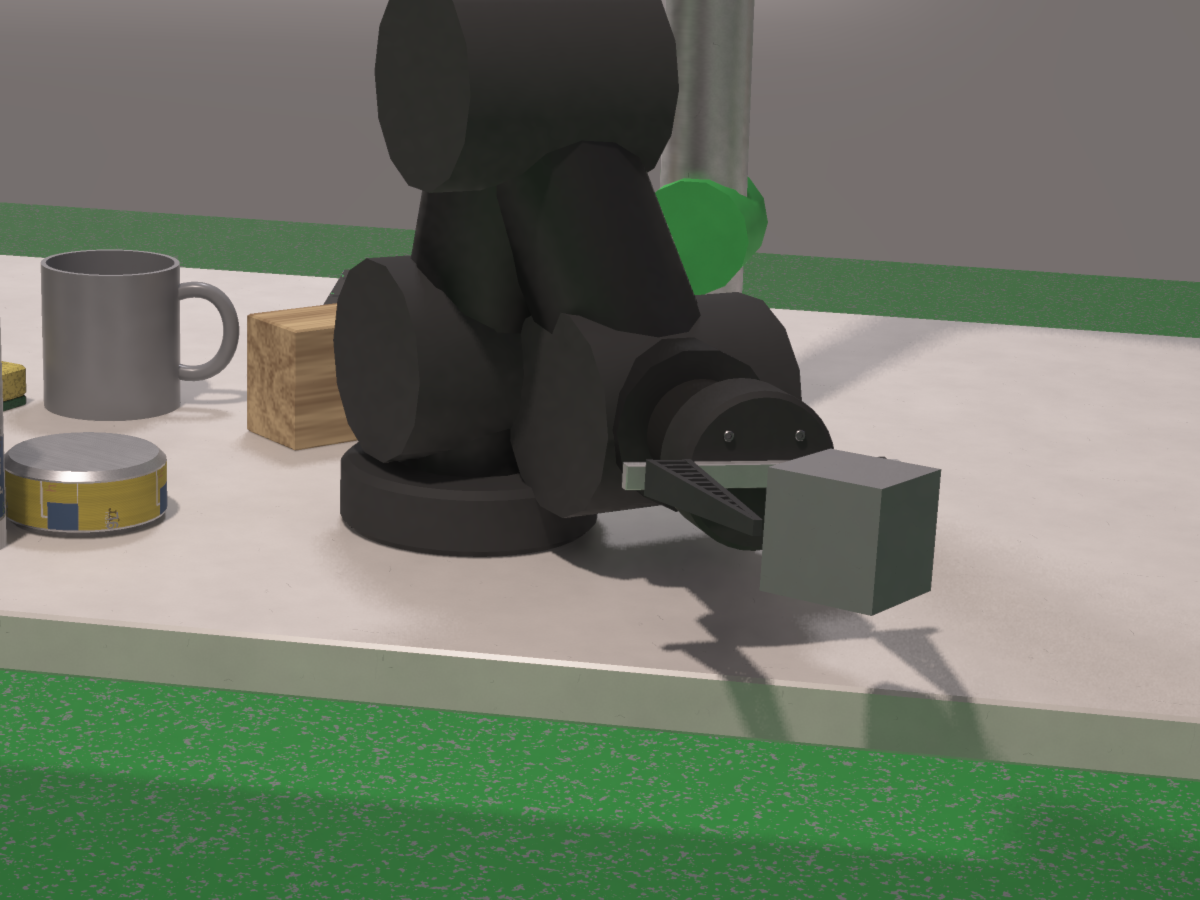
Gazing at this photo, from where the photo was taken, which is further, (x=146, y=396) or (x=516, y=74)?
(x=146, y=396)

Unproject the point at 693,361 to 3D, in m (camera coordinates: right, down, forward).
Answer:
(0.045, -0.042, 1.118)

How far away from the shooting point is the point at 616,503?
115.4 cm

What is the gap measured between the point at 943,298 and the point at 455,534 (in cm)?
419.9

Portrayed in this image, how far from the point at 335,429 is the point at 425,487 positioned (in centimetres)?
21.1

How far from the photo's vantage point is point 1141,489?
1.36m

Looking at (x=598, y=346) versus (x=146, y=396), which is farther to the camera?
(x=146, y=396)

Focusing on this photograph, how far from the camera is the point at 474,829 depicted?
8.082 ft

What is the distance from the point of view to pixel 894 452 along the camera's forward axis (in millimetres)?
1421

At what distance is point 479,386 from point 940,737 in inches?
11.82

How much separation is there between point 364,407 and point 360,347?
0.103 feet

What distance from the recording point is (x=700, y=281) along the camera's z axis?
136.4 cm

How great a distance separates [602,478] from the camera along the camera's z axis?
3.706 feet

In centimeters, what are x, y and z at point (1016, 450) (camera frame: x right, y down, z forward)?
(25.6, 0.0, 143.7)

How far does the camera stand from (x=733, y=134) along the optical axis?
1.36 meters

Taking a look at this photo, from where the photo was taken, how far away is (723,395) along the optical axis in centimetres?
104.3

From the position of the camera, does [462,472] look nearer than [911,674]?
No
